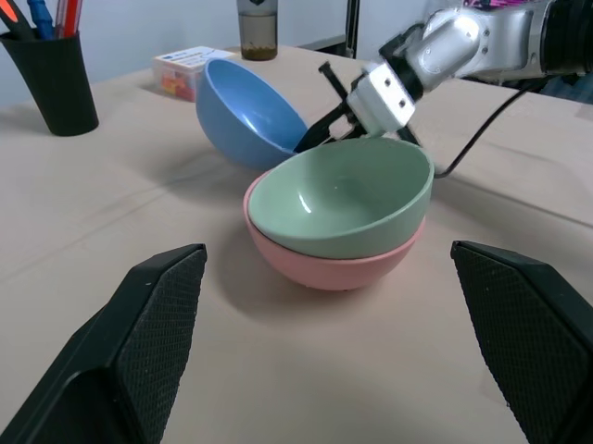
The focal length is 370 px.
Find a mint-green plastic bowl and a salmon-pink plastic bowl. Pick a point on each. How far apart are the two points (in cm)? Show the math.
Mint-green plastic bowl: pixel (348, 199), depth ≈ 32.1 cm
Salmon-pink plastic bowl: pixel (332, 275), depth ≈ 23.4 cm
Difference across the image ≈ 5.9 cm
Depth difference = 32.1 - 23.4 = 8.7 cm
Total distance = √(difference across the image² + depth difference²) = √(5.9² + 8.7²) = 10.5 cm
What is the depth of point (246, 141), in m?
0.329
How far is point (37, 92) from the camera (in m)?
0.462
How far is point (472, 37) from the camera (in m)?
0.304
